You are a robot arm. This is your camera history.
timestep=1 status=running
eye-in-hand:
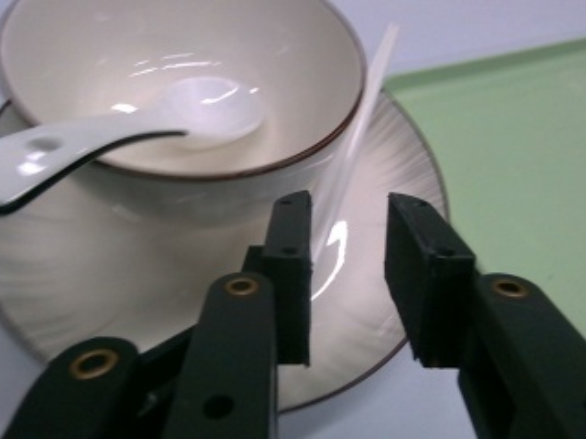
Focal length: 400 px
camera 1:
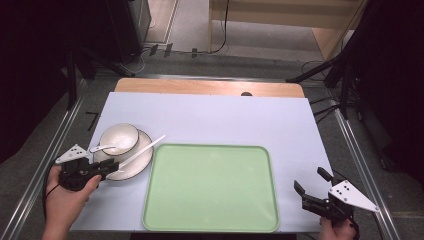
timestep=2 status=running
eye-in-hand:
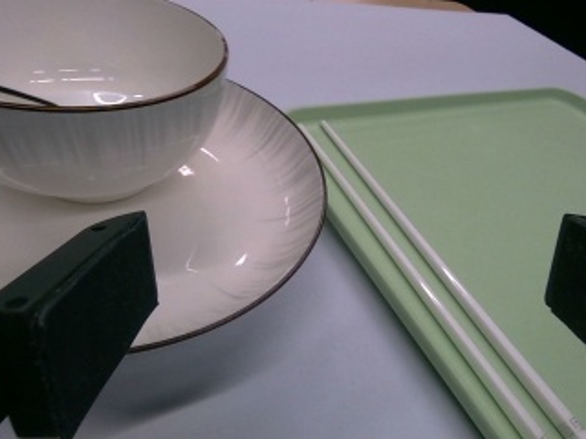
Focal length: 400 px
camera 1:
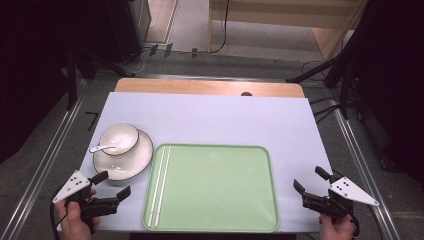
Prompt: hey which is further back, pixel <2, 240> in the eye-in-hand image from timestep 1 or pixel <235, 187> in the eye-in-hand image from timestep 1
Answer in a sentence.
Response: Pixel <2, 240> in the eye-in-hand image from timestep 1 is the farther one.

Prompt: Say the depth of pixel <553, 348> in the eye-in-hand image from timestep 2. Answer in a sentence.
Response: That's 18.8 centimeters.

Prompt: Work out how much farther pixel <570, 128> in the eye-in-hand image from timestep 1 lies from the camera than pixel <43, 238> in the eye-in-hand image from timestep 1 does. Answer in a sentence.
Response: Pixel <570, 128> in the eye-in-hand image from timestep 1 is 11.4 centimeters farther back.

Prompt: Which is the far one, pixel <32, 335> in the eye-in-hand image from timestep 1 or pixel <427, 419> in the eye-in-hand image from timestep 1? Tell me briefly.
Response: Pixel <427, 419> in the eye-in-hand image from timestep 1, by depth.

